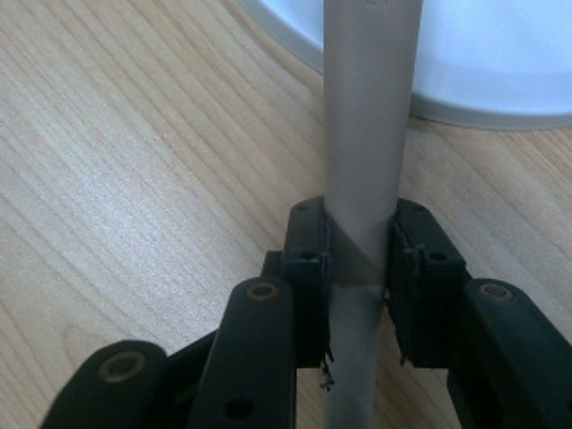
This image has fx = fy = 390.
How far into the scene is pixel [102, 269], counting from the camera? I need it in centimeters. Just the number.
11.4
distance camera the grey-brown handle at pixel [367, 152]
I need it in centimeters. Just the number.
7.5
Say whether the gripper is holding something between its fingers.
Yes, the gripper is holding something between its fingers.
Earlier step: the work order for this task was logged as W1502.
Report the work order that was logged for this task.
The work order logged for this task was W1502.
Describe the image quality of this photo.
Slightly soft and grainy
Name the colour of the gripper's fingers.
Black
